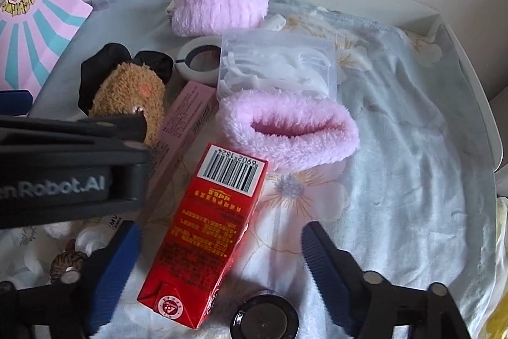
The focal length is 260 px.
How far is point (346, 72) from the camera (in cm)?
18.5
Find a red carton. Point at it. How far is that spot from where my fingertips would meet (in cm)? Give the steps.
Where the fingertips would meet: at (221, 227), depth ≈ 12.9 cm
Red carton: at (207, 236), depth ≈ 10.5 cm
Ahead = object depth - fingertip depth = 10.5 - 12.9 = -2.4 cm
Right of the fingertips ≈ -0.6 cm
Down from the fingertips ≈ -0.3 cm
Straight-line distance = √(ahead² + right² + down²) = √((-2.4)² + (-0.6)² + (-0.3)²) = 2.5 cm
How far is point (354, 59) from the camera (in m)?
0.189
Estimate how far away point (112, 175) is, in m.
0.070
